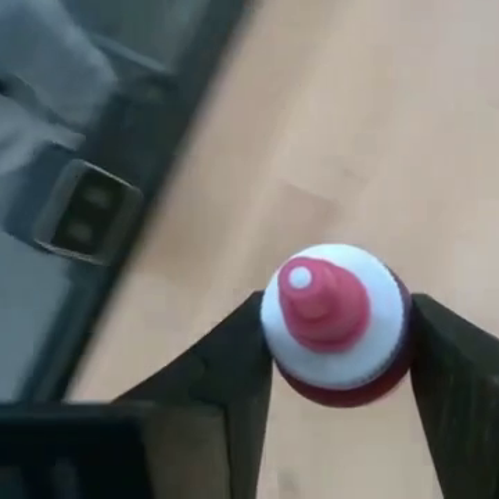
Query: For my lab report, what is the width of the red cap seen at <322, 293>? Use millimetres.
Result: 15 millimetres
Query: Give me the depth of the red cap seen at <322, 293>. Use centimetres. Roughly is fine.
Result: 7 centimetres
